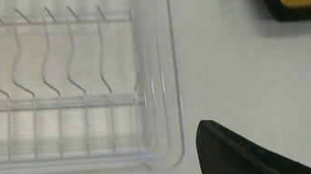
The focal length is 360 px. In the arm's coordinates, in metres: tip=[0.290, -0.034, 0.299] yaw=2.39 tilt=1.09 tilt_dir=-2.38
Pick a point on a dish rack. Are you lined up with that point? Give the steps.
Dish rack: pixel (80, 70)
Spot straight below the gripper: (73, 148)
Gap right in the picture ≈ 0.006 m
Gap up in the picture ≈ 0.096 m
Picture right, in the arm's axes = (cos(yaw), sin(yaw)) = (cos(2.39), sin(2.39)) = (-0.731, 0.683)
Picture up, in the arm's axes = (-sin(yaw), cos(yaw)) = (-0.683, -0.731)
Move = gap right × picture right + gap up × picture up = 0.006 × (-0.731, 0.683) + 0.096 × (-0.683, -0.731) = (-0.070, -0.066) m
New position = tip + move = (0.290, -0.034) + (-0.070, -0.066) = (0.220, -0.100) m
Distance to move = √((-0.070)² + (-0.066)²) = 0.096 m
Lined up (within 0.02 m)? 0.096 ≥ 0.02, so no
